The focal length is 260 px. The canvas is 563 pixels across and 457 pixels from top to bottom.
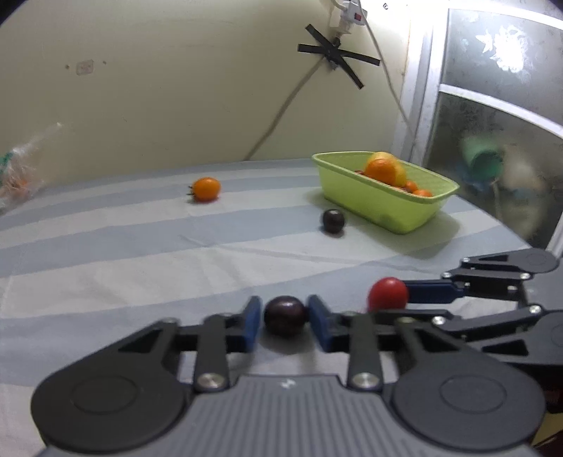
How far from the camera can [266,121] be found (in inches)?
19.64

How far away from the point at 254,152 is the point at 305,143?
0.410 feet

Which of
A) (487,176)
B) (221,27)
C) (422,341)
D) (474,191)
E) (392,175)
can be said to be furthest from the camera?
(474,191)

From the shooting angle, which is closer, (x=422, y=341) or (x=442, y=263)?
(x=422, y=341)

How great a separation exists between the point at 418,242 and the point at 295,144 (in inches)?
14.98

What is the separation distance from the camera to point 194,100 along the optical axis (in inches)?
16.16

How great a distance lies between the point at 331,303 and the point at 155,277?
0.446 ft

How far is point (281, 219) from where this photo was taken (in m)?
0.283

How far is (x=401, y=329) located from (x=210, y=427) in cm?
7.6

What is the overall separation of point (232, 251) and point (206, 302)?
63 mm

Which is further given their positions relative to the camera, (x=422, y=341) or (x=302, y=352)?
(x=302, y=352)

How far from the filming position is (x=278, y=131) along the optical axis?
0.523 meters

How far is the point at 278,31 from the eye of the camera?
39.6 cm

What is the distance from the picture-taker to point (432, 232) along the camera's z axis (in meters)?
0.299

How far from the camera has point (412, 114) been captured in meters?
0.607

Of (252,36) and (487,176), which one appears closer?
(252,36)

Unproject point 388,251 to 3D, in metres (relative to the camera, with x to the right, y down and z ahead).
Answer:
(0.101, 0.010, 0.250)

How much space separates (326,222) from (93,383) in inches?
9.53

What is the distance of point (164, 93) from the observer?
0.377m

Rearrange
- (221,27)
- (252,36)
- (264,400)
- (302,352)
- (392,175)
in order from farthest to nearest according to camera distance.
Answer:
(252,36)
(221,27)
(392,175)
(302,352)
(264,400)

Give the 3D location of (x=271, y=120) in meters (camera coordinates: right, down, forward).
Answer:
(-0.035, -0.251, 0.503)

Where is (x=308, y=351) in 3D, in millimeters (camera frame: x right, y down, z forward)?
(12, 66, 148)

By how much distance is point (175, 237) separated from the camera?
23.2 centimetres
